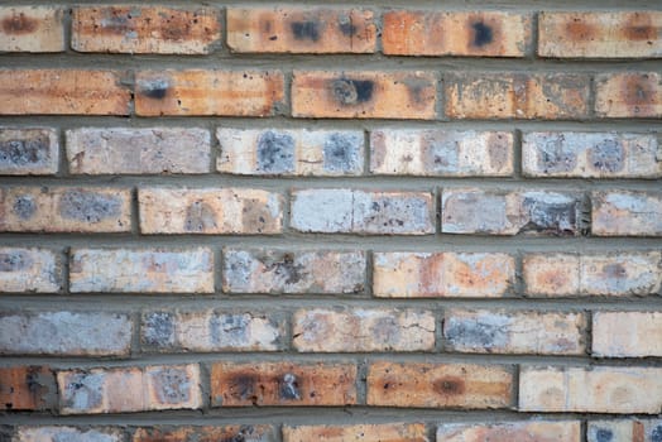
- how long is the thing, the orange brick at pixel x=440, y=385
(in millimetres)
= 218
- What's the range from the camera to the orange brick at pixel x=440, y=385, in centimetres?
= 152.1
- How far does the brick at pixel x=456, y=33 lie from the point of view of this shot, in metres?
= 1.506
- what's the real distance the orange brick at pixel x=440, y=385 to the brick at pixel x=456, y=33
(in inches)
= 20.9
